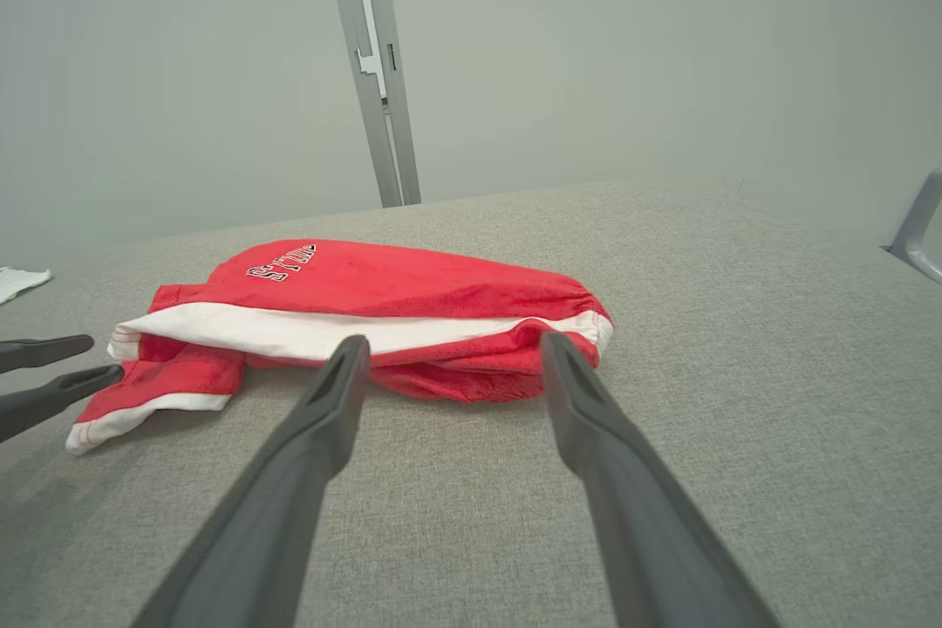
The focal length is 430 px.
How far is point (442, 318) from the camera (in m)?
0.243
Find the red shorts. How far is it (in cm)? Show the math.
Location: (406, 283)
Endpoints: (110, 355), (595, 296)
Span in the image = √((595 − 110)² + (355 − 296)²) = 489 px
Real span ≈ 28.7 cm
Depth = focal length × real span / span in the image = 430 × 28.7 / 489 = 25.2 cm
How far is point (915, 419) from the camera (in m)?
0.212
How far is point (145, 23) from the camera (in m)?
0.618
